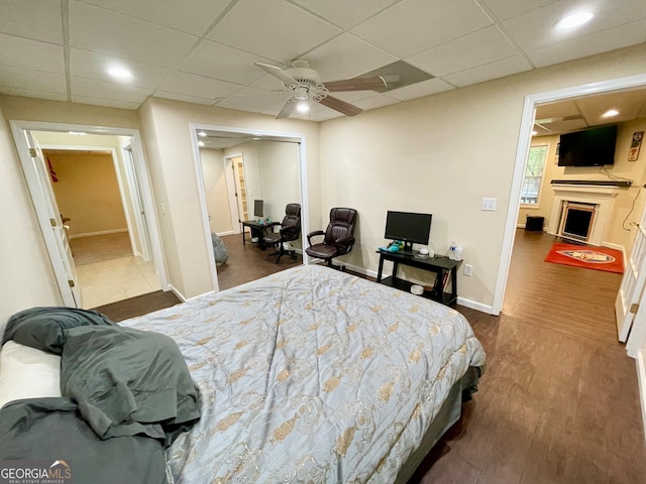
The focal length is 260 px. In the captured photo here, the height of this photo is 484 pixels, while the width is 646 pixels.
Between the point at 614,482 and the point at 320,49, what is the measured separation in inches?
117

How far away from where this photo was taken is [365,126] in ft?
11.7

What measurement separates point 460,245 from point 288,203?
3045 millimetres

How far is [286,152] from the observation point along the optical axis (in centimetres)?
461

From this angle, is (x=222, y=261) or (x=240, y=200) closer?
(x=222, y=261)

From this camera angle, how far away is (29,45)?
159 cm

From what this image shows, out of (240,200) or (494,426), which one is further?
(240,200)

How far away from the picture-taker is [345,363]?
1.27 metres

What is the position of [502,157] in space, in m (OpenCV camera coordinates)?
(1.73, -0.82, 2.54)

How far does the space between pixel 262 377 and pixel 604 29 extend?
282 centimetres

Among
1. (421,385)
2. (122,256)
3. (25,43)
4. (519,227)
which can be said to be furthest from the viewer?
(519,227)

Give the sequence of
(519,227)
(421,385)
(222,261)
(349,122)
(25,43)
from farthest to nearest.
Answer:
1. (519,227)
2. (222,261)
3. (349,122)
4. (25,43)
5. (421,385)

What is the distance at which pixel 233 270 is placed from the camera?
14.4ft

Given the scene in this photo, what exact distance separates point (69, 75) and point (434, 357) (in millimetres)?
3246

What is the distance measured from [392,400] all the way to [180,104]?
11.0 feet

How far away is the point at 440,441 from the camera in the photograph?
156cm

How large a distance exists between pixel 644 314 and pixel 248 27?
11.5 feet

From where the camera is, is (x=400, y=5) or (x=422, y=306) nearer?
(x=400, y=5)

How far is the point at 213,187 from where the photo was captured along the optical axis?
234 inches

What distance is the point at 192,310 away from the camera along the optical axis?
1808 millimetres

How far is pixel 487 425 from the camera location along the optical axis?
1.64 m

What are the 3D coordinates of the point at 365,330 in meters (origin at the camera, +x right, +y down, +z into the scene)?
(0.25, 0.52, 1.53)

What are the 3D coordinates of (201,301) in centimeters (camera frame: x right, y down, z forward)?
(-88, 44, 191)
